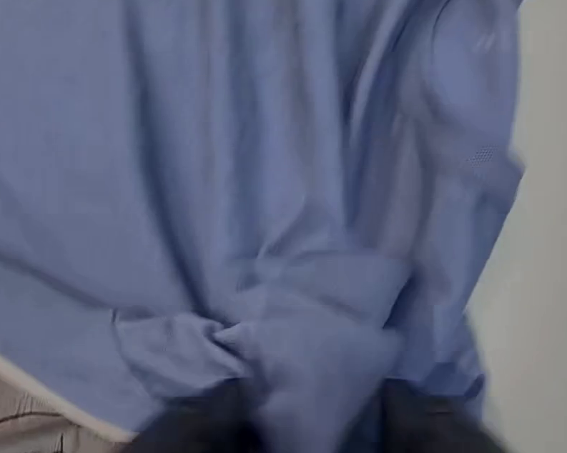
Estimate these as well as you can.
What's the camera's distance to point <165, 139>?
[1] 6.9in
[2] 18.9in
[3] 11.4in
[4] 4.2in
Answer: 1
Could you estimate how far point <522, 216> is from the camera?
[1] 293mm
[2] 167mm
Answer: 2
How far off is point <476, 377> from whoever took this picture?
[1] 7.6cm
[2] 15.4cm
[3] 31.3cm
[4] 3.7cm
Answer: 2
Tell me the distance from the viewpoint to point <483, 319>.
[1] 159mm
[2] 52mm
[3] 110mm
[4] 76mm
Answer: 1
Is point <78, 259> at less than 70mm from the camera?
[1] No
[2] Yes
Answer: 1
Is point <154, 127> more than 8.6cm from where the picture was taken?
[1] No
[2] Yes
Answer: 2
